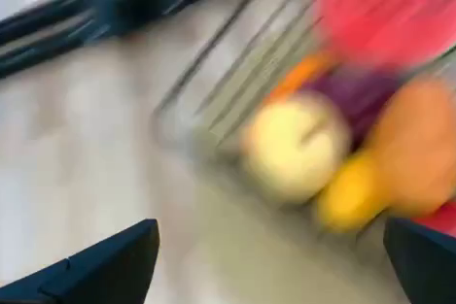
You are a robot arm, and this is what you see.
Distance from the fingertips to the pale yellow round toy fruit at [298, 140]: 14 centimetres.
